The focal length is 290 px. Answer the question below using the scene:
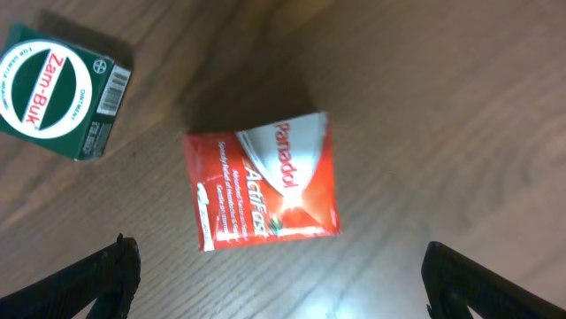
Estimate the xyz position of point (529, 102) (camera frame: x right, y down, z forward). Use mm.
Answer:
(170, -38, 194)

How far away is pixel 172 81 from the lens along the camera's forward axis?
190 mm

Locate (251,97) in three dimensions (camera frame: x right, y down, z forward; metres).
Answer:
(-0.019, -0.040, 0.191)

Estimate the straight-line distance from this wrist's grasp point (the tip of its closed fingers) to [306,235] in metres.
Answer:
0.071

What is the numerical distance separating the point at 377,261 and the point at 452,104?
0.119 meters

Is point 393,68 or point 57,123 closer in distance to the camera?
point 57,123

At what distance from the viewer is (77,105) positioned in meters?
0.164

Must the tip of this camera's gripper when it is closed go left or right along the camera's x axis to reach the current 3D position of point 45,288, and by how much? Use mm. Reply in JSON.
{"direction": "left", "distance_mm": 52}

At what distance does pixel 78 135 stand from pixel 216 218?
95 millimetres

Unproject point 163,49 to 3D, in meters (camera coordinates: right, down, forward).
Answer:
(-0.078, -0.072, 0.190)

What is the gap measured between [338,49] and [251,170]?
102 mm

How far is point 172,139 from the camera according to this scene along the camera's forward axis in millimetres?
191

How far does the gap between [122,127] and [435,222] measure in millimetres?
221

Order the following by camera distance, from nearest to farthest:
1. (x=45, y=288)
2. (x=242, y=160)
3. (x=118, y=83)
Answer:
1. (x=45, y=288)
2. (x=242, y=160)
3. (x=118, y=83)

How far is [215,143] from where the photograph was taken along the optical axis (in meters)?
0.157

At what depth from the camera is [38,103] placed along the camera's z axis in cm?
16.4

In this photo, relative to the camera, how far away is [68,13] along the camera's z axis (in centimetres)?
18.8

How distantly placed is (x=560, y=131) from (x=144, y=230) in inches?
11.45

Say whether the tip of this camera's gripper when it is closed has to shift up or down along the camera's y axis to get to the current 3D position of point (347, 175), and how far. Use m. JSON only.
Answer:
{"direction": "up", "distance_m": 0.023}

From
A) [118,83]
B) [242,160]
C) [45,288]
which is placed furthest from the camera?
[118,83]

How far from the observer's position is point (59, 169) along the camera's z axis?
19.1 centimetres

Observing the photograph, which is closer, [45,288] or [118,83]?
[45,288]

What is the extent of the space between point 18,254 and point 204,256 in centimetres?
12.6

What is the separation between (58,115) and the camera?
164mm

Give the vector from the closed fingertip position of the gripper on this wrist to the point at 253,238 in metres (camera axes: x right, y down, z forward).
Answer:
(-0.015, 0.010, 0.066)

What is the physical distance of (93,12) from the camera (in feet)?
0.618

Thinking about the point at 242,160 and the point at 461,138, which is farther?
the point at 461,138
